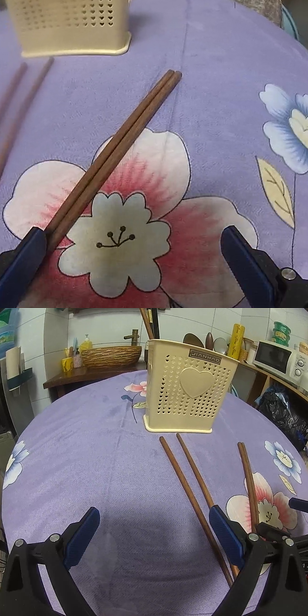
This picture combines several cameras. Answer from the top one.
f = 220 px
- Which has the lower depth value, the chopsticks at <114, 160> or pixel <163, 292>?
= pixel <163, 292>
- depth from camera for pixel <258, 129>
Measure in inches. Just the number.
= 7.0
- Is distance camera to pixel <55, 196> smaller than 6.5 inches? (Y/N)
= Y.
- Estimate the distance that separates pixel <70, 38> and the chopsticks at <114, 160>. Measure in inches. Just the number.
= 6.1
- I'd like the distance from the camera to pixel <284, 14>. Measure in inches. Just the number.
= 28.1
- Need depth of pixel <144, 68> from the camera. Measure in inches. Just the number.
= 8.2
- I'd like the distance from the camera to pixel <70, 38>. Measure in inches. Just the number.
= 7.9
